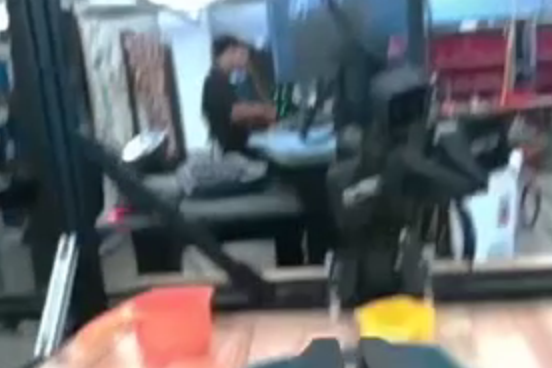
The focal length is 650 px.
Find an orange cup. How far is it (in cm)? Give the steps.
Location: (171, 309)
Edge pixels: (135, 325), (211, 325)
Size in the image = 211 - 135 = 76 px
Physical size ≈ 7.7 cm
Distance = focal length × physical size / size in the image = 650 × 7.7 / 76 = 65.9 cm
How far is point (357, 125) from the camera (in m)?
0.66
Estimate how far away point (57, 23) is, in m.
0.73
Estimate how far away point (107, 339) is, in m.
0.74
